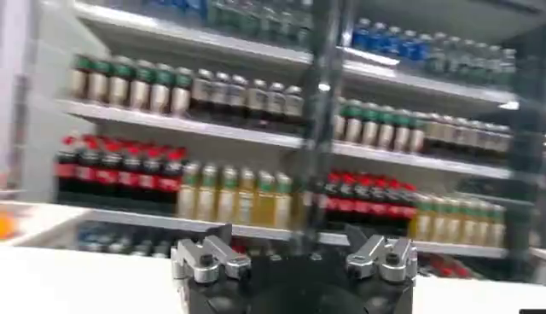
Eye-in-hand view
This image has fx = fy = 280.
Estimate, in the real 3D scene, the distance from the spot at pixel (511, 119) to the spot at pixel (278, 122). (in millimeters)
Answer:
Straight line: 1147 millimeters.
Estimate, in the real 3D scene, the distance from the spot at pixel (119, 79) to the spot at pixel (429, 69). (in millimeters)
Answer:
Straight line: 1320 millimeters.
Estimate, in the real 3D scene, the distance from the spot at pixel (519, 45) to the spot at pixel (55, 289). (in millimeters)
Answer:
Straight line: 1922 millimeters.
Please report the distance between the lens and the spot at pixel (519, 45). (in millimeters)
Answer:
I'd estimate 1355 millimeters.
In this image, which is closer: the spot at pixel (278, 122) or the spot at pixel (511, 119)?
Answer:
The spot at pixel (278, 122), it seems.
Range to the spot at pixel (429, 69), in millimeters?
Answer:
Around 1298 millimeters.
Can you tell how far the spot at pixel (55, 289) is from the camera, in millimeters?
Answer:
383 millimeters from the camera.
